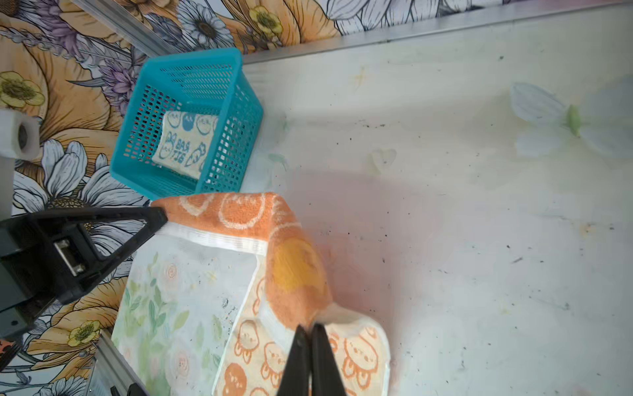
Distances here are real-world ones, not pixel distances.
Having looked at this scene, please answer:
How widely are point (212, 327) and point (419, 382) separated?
1.153 ft

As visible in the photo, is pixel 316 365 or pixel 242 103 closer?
pixel 316 365

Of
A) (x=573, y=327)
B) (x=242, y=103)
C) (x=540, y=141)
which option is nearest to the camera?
(x=573, y=327)

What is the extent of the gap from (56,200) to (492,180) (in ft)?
2.65

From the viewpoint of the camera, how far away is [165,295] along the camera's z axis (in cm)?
50.2

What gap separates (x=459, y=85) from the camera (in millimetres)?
282

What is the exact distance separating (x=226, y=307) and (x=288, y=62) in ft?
1.48

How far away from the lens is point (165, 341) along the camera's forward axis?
1.559ft

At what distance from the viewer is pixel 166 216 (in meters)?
0.21

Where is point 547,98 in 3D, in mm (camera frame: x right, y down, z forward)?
(255, -112, 239)

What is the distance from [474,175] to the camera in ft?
0.85

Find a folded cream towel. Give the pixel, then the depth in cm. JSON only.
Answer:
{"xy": [185, 144], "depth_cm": 49.2}

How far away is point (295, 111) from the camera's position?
404mm

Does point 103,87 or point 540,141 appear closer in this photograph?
point 540,141

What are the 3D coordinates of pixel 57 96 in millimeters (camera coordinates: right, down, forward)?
(-532, -224, 468)

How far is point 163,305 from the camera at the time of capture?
0.50 m

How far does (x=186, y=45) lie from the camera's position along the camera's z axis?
57.2cm

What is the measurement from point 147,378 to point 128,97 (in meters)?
0.63
